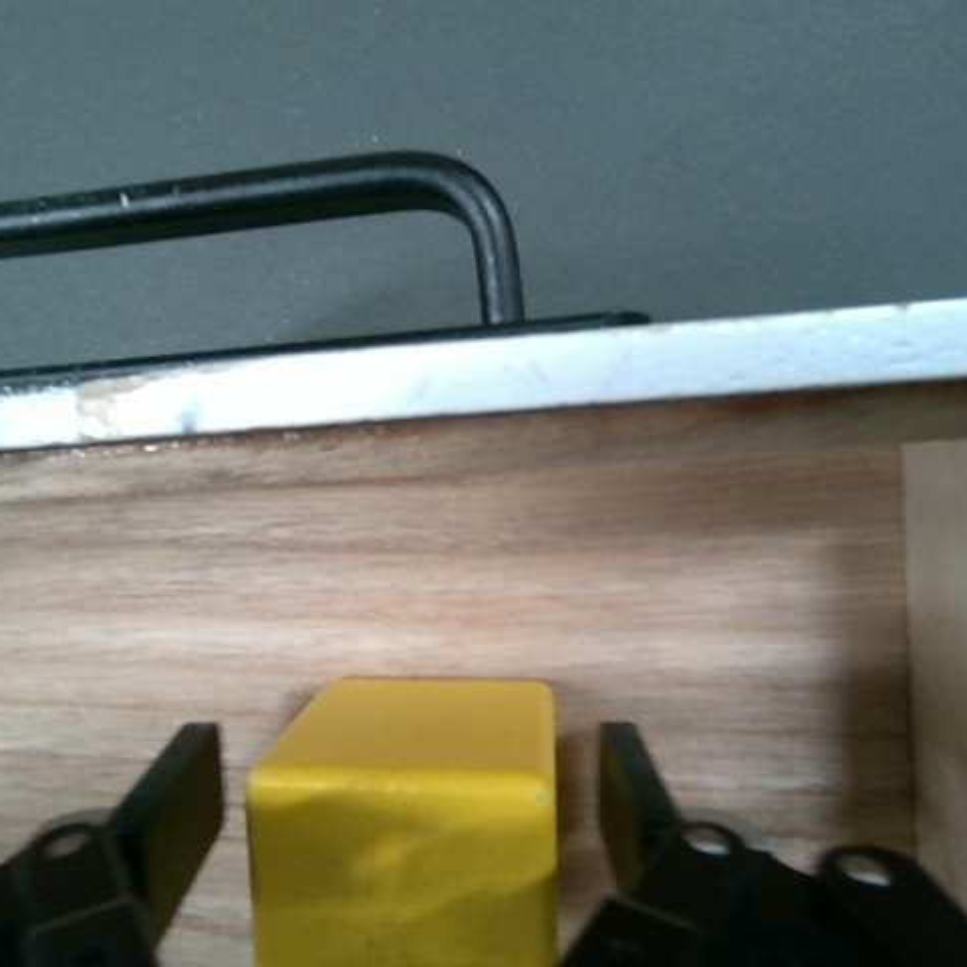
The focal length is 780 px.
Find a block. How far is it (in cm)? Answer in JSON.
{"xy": [403, 816], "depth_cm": 12.3}
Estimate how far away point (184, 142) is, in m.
0.27
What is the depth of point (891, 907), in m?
0.09
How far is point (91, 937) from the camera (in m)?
0.09
